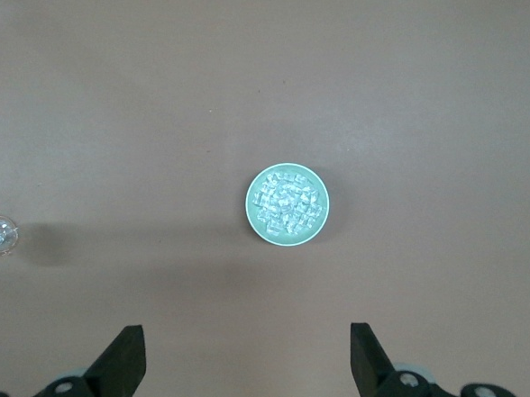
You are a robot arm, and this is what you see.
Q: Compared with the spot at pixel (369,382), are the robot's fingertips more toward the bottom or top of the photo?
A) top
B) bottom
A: A) top
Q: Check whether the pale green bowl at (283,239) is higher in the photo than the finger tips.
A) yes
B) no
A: A) yes
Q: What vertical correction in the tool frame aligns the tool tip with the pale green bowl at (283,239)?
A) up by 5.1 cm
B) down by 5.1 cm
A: B) down by 5.1 cm
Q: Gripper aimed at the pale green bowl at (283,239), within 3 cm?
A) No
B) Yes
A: A) No
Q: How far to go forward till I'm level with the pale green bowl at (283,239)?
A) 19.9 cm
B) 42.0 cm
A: B) 42.0 cm
